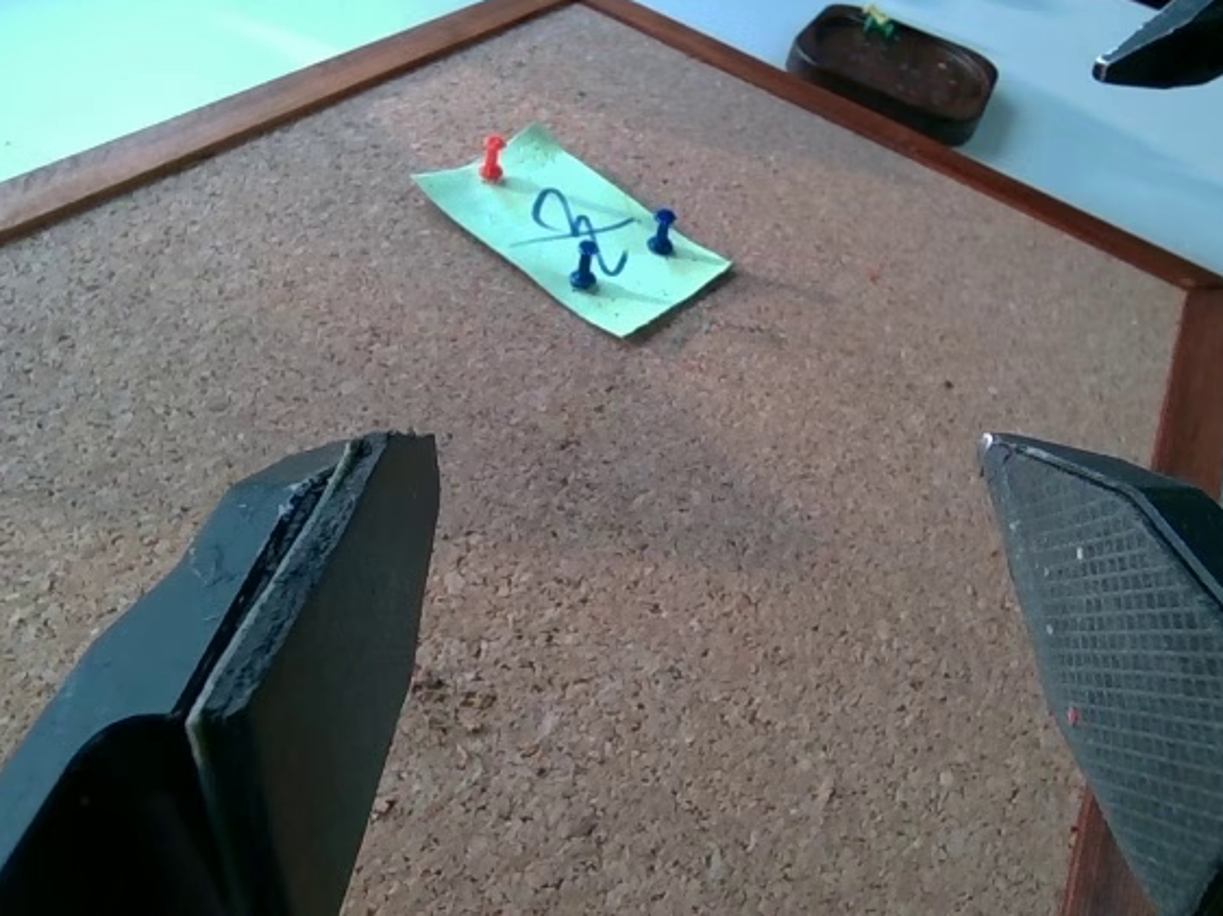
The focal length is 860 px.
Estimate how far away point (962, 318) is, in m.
0.261
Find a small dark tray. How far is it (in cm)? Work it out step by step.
Position in the image: (895, 70)
Edges: (805, 26), (984, 109)
Size in pixels = √((984 − 805)² + (109 − 26)²) = 197 px
Actual size ≈ 8.8 cm
Depth = focal length × actual size ÷ size in pixels = 860 × 8.8 ÷ 197 = 38.4 cm
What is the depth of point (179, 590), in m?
0.066
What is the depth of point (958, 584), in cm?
19.1
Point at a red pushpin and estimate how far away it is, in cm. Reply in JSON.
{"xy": [492, 155], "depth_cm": 25.5}
